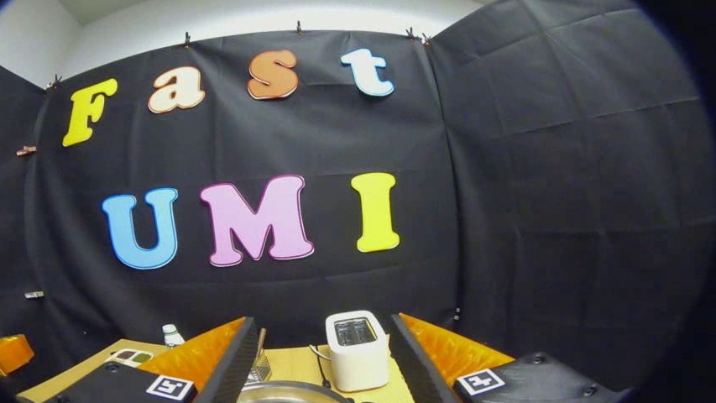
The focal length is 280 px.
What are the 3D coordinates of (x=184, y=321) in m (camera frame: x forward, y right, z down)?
(0.769, -0.633, 0.524)

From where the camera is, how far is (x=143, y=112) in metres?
0.763

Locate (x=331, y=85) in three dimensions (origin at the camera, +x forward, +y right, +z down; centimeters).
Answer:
(101.7, -9.7, -54.1)

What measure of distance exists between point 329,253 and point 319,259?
4.5 cm

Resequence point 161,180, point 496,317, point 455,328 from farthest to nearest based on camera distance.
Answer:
point 455,328 → point 496,317 → point 161,180

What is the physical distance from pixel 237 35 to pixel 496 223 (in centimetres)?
143.7

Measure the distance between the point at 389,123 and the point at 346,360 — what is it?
959 mm

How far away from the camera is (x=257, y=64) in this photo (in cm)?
93.4

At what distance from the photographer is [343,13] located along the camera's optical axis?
1133 millimetres

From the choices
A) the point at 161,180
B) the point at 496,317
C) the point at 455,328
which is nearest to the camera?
the point at 161,180

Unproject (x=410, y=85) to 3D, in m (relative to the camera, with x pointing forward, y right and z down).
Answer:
(1.130, 0.256, -0.600)

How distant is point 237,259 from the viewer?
85.8 cm

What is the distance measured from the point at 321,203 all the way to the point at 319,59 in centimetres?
71.3

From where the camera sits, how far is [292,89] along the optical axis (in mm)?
968

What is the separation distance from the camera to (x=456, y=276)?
110.1 centimetres

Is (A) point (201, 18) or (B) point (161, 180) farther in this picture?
(A) point (201, 18)

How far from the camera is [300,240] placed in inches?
36.51

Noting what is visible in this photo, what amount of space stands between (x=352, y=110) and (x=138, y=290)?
116.5 cm

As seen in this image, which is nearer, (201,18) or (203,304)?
(203,304)

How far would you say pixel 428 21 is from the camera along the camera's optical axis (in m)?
1.284

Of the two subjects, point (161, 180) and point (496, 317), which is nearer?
point (161, 180)

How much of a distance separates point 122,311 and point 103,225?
39.5 cm

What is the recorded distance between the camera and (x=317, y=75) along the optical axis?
3.302ft
